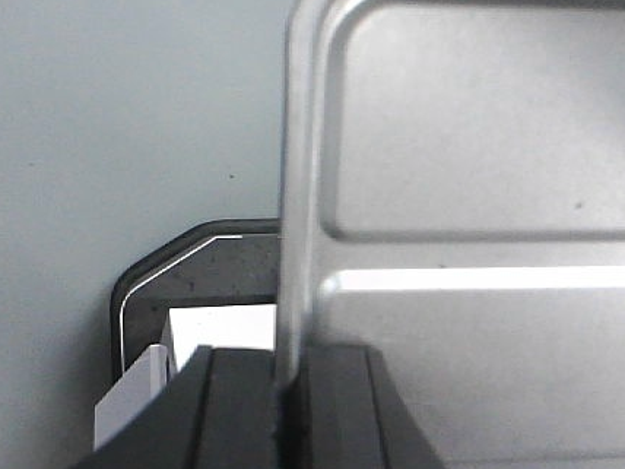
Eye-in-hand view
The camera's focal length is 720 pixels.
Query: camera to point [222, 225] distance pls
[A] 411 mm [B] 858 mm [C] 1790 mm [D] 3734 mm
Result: [B]
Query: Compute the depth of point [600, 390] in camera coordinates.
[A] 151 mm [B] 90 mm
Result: [A]
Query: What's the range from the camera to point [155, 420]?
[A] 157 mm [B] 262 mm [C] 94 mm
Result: [C]
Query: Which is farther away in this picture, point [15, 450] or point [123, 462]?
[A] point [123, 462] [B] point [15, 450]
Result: [B]
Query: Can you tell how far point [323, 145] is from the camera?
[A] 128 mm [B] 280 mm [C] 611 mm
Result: [A]
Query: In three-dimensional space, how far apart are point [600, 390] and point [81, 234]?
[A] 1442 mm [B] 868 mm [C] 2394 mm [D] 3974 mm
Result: [B]
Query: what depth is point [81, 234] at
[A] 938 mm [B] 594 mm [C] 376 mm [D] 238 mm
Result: [A]
